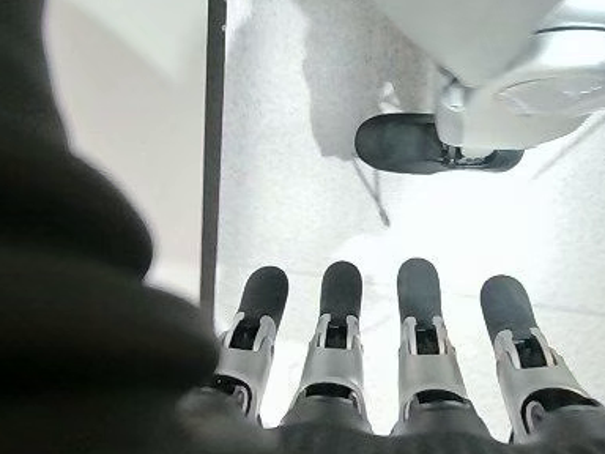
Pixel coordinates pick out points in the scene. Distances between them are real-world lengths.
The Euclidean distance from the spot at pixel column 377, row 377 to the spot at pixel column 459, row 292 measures 15.1 cm.
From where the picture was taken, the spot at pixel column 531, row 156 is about 49.7 cm away.
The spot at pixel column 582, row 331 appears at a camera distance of 49.3 cm.
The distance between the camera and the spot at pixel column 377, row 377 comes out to 57.1 cm.
